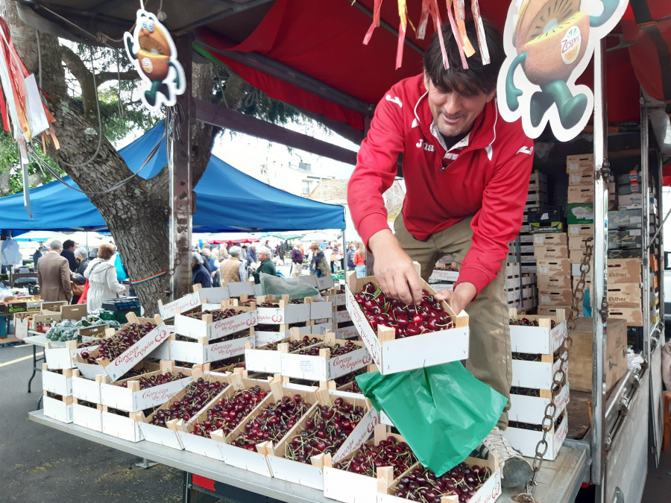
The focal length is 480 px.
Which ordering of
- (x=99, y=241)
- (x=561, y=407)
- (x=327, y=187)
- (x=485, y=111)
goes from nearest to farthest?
(x=485, y=111) → (x=561, y=407) → (x=99, y=241) → (x=327, y=187)

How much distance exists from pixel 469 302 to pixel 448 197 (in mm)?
529

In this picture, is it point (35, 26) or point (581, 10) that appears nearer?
point (581, 10)

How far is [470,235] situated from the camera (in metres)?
2.46

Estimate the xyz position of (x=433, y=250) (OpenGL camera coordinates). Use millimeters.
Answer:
(538, 4, -2631)

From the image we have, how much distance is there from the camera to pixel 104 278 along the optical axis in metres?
7.99

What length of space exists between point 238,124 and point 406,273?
315 cm

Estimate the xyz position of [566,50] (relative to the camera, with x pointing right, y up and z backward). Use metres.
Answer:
(0.95, 0.83, -1.97)

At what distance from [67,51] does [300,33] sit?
3.71 metres

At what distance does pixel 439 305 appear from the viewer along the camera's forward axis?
180 cm

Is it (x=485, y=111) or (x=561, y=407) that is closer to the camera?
(x=485, y=111)

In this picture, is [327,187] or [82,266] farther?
[327,187]

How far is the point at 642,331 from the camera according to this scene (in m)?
4.83

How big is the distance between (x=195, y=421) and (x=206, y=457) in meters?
0.25

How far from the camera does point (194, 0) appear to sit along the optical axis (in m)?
3.42

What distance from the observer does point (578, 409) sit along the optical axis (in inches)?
127

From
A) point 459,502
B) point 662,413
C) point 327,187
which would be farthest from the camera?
point 327,187

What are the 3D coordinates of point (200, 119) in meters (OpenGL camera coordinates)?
(-1.17, 1.14, -4.13)

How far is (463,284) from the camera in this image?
6.78 ft

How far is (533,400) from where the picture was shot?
2477 millimetres

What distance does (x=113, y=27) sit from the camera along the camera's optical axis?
3977 mm

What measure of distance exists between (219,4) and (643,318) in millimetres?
4587

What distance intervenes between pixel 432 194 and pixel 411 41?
239cm
